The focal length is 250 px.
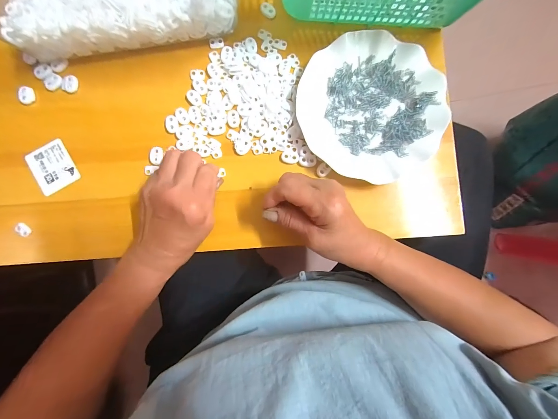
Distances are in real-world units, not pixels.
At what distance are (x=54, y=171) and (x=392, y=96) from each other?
0.447 meters

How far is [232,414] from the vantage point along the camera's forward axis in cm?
18.1

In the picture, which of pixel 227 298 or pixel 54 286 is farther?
pixel 54 286

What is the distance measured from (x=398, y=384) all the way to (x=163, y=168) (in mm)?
285

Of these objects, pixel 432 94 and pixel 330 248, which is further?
pixel 432 94

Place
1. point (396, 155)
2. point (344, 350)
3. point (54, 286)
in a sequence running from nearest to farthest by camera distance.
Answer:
point (344, 350), point (396, 155), point (54, 286)

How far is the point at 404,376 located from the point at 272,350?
0.101 metres

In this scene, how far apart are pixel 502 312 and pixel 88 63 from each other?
57.9cm

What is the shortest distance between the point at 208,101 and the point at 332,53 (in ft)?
0.553

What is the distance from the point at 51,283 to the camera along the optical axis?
1.641ft

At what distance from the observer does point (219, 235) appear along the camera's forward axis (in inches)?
12.45

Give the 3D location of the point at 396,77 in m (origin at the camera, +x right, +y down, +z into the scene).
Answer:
(0.152, -0.171, 0.325)

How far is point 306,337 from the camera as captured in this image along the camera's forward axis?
0.222m

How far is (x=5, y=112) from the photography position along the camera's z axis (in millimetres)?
318

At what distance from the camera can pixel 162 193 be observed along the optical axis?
252 millimetres

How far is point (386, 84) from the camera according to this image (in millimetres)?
328

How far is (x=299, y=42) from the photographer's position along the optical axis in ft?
1.109

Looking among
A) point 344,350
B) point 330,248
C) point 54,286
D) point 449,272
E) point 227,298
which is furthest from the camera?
point 54,286

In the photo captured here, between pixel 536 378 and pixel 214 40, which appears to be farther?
pixel 214 40

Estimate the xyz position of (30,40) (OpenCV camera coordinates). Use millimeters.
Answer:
(-274, -187, 277)

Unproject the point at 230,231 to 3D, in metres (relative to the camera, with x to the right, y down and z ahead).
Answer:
(-0.061, 0.028, 0.319)

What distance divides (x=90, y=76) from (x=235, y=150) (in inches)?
8.89

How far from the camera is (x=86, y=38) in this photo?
0.948ft
